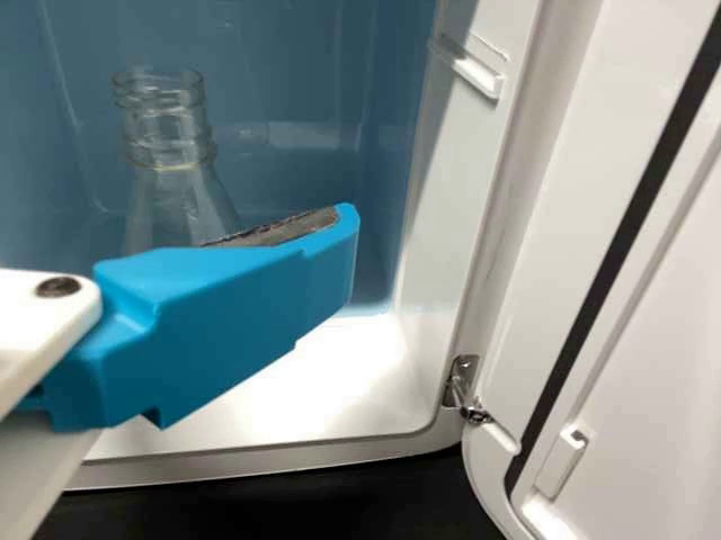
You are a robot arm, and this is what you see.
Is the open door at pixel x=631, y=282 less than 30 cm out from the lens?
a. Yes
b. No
a. Yes
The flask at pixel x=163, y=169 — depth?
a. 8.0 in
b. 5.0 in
a. 8.0 in
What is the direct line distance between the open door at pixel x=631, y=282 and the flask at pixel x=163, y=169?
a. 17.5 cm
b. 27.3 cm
a. 17.5 cm
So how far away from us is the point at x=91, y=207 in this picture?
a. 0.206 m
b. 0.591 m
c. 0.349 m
c. 0.349 m
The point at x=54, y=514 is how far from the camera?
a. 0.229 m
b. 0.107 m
a. 0.229 m
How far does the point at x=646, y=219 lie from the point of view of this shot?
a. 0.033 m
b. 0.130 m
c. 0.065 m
b. 0.130 m
